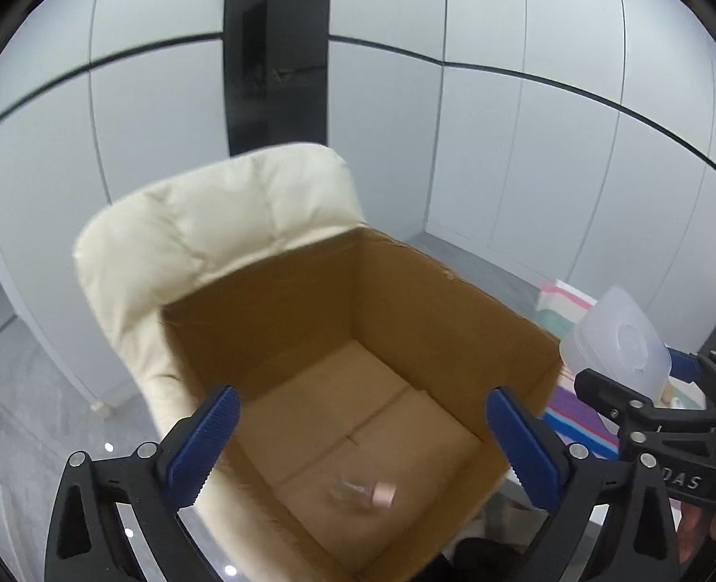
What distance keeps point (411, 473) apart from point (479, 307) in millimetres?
229

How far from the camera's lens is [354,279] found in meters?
0.431

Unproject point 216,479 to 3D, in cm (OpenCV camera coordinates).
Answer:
(-14.0, 18.2, 21.8)

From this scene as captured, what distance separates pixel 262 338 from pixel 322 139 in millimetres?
838

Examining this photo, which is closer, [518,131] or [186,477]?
[186,477]

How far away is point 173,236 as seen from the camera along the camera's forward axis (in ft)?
1.223

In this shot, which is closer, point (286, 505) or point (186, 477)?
point (186, 477)

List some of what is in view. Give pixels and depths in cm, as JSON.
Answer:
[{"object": "pinkish cap", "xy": [385, 494], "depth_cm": 29.8}, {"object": "open cardboard box", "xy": [460, 315], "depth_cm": 31.9}]

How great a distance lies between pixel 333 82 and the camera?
0.838 meters

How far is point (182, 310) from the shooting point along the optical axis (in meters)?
0.258

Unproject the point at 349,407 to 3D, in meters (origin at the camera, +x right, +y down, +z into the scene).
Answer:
(-0.013, 0.169, 0.404)

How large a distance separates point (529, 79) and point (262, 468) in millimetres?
1598

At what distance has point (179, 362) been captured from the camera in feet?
0.662

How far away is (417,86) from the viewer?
1115 millimetres

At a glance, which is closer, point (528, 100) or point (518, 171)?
point (528, 100)

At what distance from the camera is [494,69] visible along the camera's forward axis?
3.225ft

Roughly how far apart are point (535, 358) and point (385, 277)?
0.215 m

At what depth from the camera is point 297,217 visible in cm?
50.5
